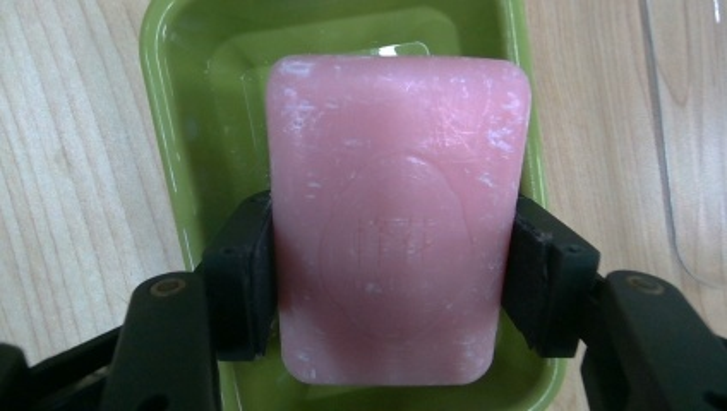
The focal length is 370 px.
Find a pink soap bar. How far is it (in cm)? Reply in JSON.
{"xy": [396, 131], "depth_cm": 6.1}
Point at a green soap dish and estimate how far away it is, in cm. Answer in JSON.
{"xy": [215, 41], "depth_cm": 9.7}
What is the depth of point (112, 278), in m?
0.121
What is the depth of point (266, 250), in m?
0.068
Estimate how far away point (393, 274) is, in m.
0.068
